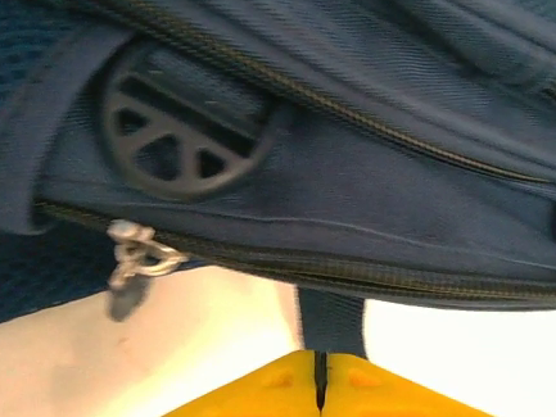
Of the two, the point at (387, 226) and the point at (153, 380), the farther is the point at (153, 380).
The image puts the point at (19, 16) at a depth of 91 millimeters.
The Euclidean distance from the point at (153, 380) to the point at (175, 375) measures 6 millimeters.
